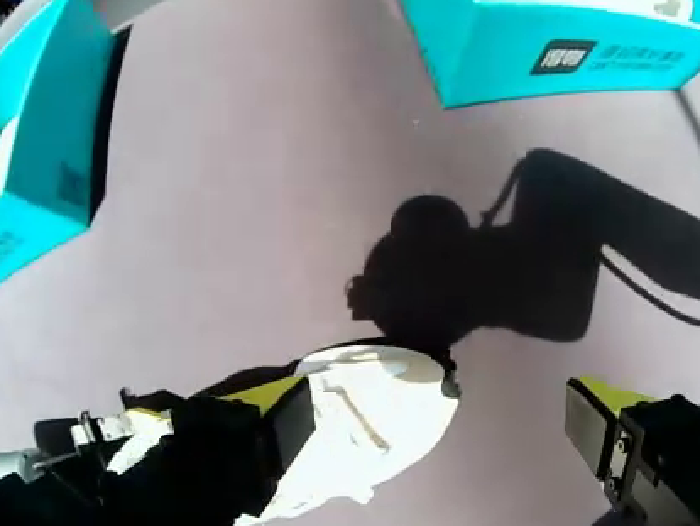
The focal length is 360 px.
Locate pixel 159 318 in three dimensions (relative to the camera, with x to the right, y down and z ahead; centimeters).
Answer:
(-18.8, 5.3, 30.8)

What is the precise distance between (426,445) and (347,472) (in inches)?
2.44

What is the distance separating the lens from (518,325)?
0.275 metres

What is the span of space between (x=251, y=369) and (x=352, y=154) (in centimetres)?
20.7

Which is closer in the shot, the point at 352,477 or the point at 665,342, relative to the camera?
the point at 352,477

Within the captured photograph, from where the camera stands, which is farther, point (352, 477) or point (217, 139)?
point (217, 139)

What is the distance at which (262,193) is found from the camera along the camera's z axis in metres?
0.313

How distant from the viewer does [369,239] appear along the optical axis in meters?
0.298

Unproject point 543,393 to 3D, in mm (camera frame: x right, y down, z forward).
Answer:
(163, 118, 264)

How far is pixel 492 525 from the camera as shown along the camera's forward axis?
0.249m

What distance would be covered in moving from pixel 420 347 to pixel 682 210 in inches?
13.29

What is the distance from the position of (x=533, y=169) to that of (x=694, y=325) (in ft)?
0.859

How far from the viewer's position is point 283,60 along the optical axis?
334 millimetres

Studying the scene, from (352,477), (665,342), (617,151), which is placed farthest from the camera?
(617,151)

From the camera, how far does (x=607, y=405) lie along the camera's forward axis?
0.074 metres

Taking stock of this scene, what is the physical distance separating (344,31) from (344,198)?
0.649 feet

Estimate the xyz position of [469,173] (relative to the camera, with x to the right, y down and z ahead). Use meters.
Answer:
(0.104, -0.081, 0.297)

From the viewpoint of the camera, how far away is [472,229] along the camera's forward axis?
0.953 feet

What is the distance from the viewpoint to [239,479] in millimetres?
73

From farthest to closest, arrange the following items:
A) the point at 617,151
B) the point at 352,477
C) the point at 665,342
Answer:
the point at 617,151 → the point at 665,342 → the point at 352,477

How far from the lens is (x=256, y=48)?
0.341m

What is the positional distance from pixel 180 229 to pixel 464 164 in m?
0.274

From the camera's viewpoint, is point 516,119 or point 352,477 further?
point 516,119
